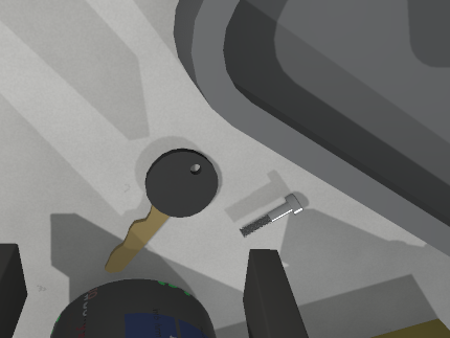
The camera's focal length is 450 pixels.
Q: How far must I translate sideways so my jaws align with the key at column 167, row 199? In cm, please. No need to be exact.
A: right by 1 cm
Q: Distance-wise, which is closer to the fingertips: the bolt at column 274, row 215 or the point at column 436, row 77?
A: the bolt at column 274, row 215
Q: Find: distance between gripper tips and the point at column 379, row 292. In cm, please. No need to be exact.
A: 11 cm
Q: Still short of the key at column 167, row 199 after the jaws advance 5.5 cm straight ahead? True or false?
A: false
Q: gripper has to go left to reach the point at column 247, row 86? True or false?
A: false
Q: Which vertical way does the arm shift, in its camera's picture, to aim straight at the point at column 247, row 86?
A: up
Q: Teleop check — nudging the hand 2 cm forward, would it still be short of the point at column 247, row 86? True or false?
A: true
